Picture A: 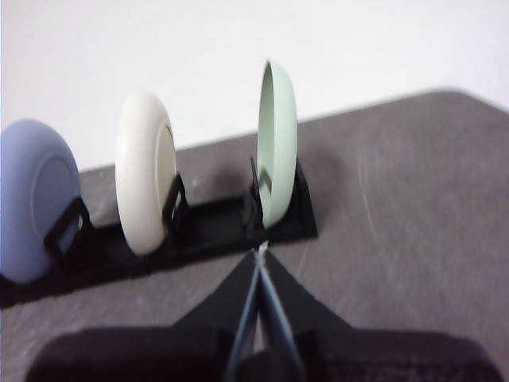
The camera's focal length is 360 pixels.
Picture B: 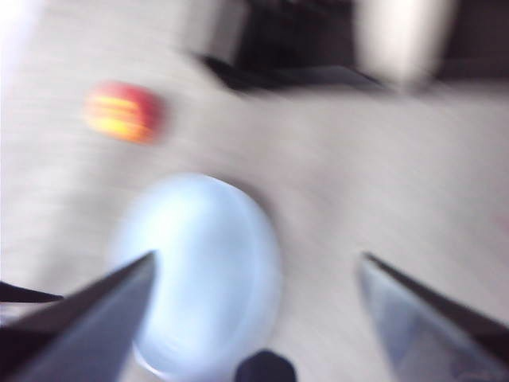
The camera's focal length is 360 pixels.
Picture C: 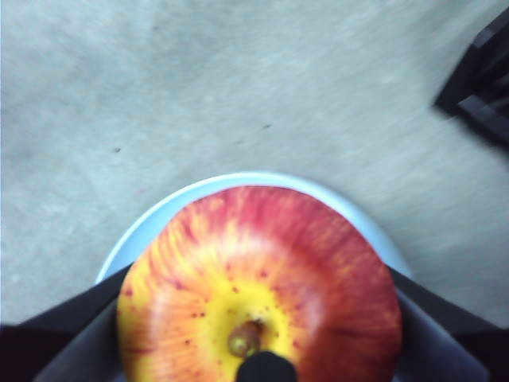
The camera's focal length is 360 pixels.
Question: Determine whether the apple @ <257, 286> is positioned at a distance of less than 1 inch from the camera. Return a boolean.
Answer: False

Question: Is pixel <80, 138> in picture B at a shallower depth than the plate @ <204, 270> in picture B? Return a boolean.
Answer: False

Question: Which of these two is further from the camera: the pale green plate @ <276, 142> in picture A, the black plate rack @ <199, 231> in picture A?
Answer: black plate rack

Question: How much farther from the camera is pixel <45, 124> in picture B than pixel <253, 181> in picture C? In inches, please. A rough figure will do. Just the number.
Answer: 15

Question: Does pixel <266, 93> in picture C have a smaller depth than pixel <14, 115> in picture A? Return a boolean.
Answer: True

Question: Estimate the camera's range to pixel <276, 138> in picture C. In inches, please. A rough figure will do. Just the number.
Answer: 11

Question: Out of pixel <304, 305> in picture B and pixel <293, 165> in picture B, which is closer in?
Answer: pixel <304, 305> in picture B

